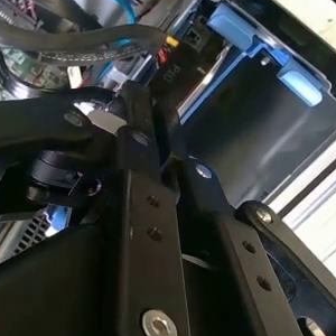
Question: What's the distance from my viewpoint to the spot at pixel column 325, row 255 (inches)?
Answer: Maybe 14.9 in.

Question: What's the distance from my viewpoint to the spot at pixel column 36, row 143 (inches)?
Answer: Maybe 3.9 in.

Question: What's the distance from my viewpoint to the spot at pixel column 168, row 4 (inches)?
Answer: Maybe 6.6 in.

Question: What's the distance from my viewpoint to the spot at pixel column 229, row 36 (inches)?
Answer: Maybe 5.9 in.

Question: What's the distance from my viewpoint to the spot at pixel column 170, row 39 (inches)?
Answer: Maybe 6.1 in.

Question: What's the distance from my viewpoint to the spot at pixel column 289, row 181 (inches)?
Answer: Maybe 6.6 in.

